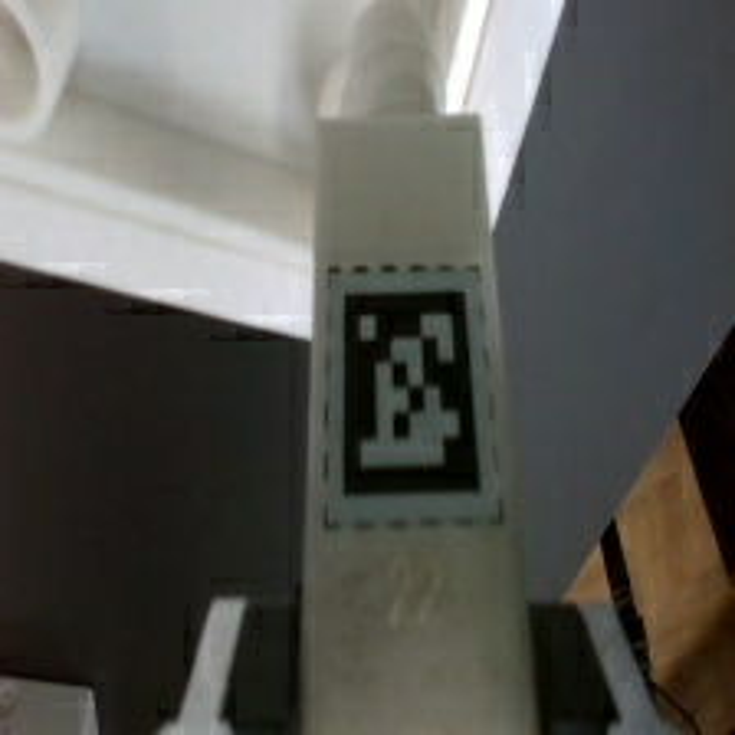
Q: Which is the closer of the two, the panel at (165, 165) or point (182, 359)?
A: That would be the panel at (165, 165).
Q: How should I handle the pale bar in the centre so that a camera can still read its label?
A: Hold it by the sides and keep fingers and dirt off the printed tag.
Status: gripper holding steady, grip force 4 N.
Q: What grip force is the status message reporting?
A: 4 N
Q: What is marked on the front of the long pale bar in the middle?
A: It has a black-and-white square-patterned tag with a dashed border around it.
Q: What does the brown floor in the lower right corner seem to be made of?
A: Wood or wood-look flooring
